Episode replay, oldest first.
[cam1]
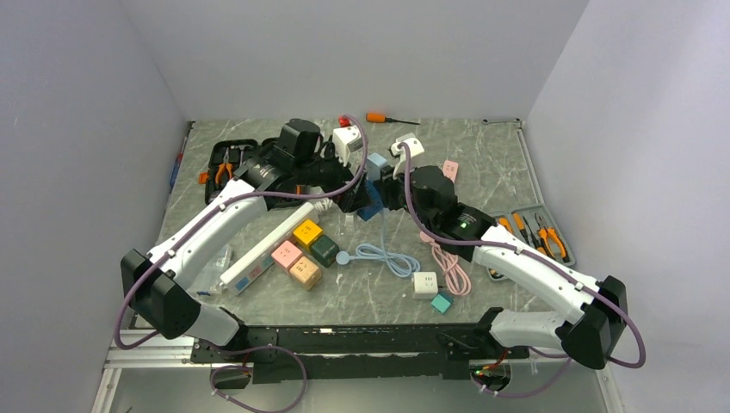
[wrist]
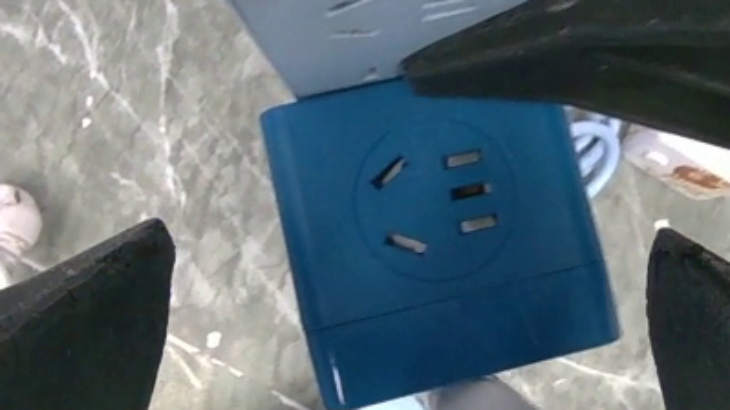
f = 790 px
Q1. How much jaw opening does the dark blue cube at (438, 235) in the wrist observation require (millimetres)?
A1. 57mm

